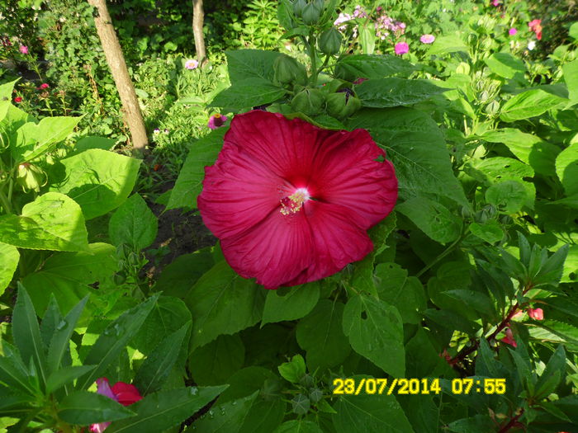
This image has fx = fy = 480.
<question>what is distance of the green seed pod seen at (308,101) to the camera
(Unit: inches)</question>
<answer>approximately 19.1 in</answer>
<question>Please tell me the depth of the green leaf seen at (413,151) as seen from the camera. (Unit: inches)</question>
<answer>approximately 19.4 in</answer>
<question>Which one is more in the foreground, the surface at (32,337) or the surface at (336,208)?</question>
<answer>the surface at (32,337)</answer>
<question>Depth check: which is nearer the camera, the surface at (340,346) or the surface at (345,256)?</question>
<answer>the surface at (345,256)</answer>
